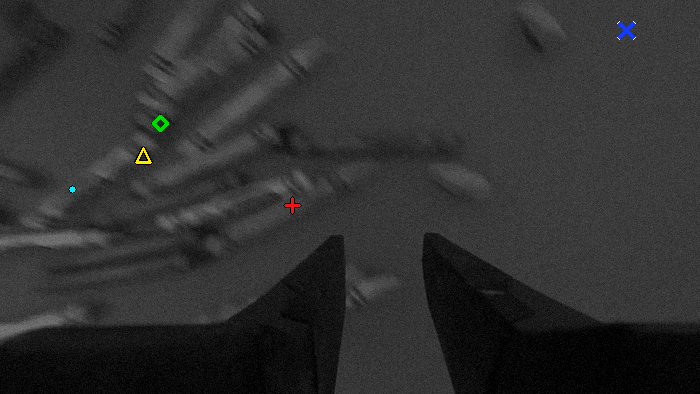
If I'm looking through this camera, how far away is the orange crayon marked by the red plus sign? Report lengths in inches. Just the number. 6.7
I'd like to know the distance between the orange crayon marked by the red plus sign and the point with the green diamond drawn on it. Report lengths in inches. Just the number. 3.4
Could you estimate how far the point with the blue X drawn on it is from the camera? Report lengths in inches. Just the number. 6.7
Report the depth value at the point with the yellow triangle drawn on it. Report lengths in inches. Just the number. 7.3
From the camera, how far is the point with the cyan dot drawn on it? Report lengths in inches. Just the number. 7.3
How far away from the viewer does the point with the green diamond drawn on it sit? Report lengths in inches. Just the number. 7.4
